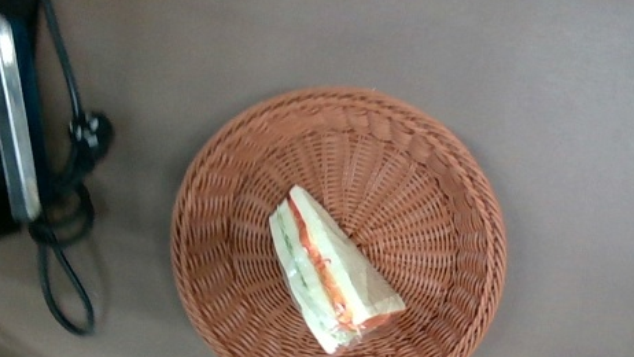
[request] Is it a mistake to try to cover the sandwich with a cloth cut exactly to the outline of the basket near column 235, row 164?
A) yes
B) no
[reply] B) no
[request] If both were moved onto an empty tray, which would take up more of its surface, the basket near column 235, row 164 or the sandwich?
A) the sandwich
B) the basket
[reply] B) the basket
